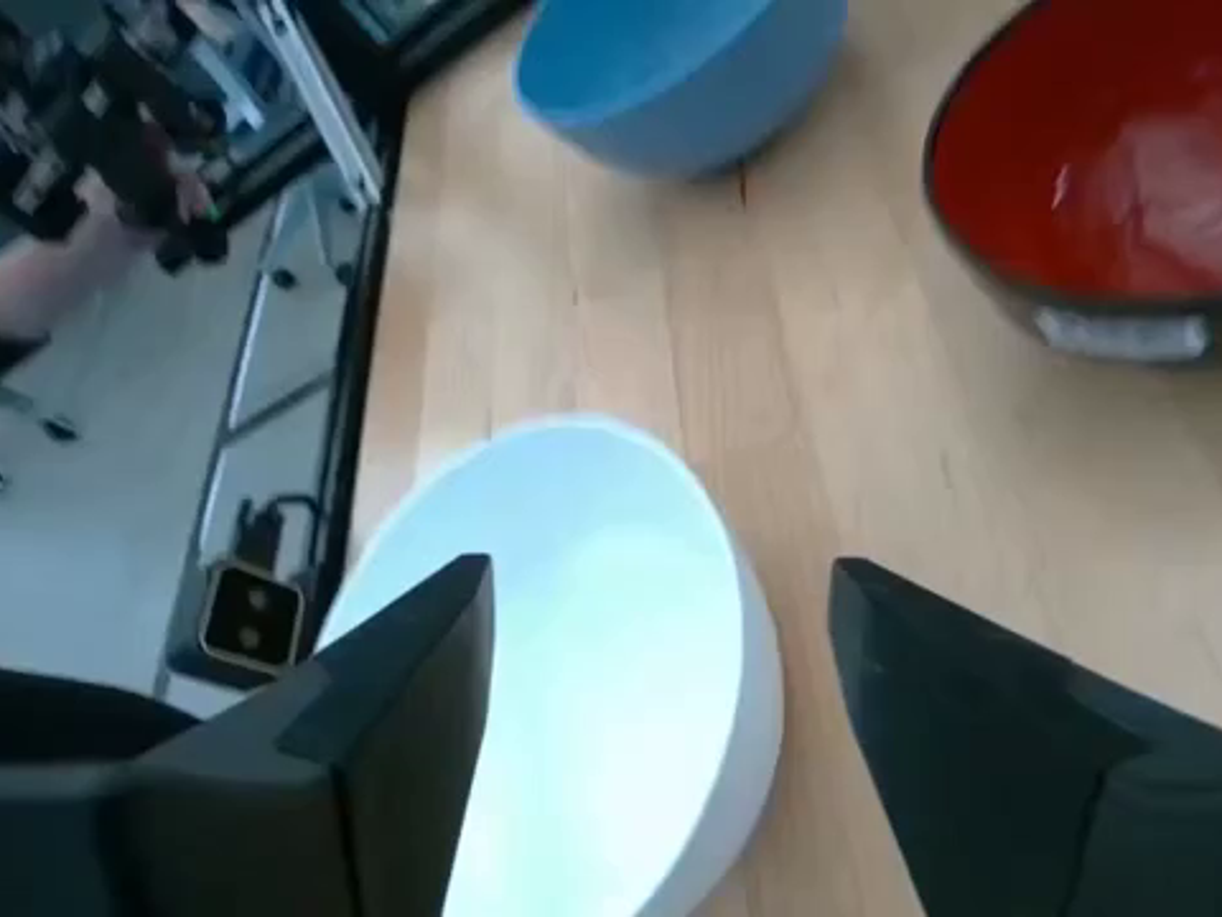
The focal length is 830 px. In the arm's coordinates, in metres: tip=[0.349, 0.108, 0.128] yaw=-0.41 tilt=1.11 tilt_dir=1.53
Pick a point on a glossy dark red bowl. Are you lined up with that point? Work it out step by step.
Glossy dark red bowl: pixel (1172, 143)
Going straight down, the gripper lands at: (978, 799)
Gap right in the picture ≈ 0.096 m
Gap up in the picture ≈ 0.142 m
Picture right, in the arm's axes = (cos(yaw), sin(yaw)) = (cos(-0.41), sin(-0.41)) = (0.917, -0.399)
Picture up, in the arm's axes = (-sin(yaw), cos(yaw)) = (0.399, 0.917)
Move = gap right × picture right + gap up × picture up = 0.096 × (0.917, -0.399) + 0.142 × (0.399, 0.917) = (0.145, 0.092) m
Goal = tip + move = (0.349, 0.108) + (0.145, 0.092) = (0.494, 0.200) m
Distance to move = √(0.145² + 0.092²) = 0.172 m
Lined up (within 0.02 m)? 0.172 ≥ 0.02, so no
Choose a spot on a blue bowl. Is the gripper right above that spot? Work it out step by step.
Blue bowl: pixel (714, 92)
Going straight down, the gripper lands at: (978, 799)
Gap right in the picture ≈ -0.016 m
Gap up in the picture ≈ 0.236 m
Picture right, in the arm's axes = (cos(yaw), sin(yaw)) = (cos(-0.41), sin(-0.41)) = (0.917, -0.399)
Picture up, in the arm's axes = (-sin(yaw), cos(yaw)) = (0.399, 0.917)
Move = gap right × picture right + gap up × picture up = -0.016 × (0.917, -0.399) + 0.236 × (0.399, 0.917) = (0.079, 0.223) m
Goal = tip + move = (0.349, 0.108) + (0.079, 0.223) = (0.428, 0.331) m
Distance to move = √(0.079² + 0.223²) = 0.237 m
Lined up (within 0.02 m)? 0.237 ≥ 0.02, so no
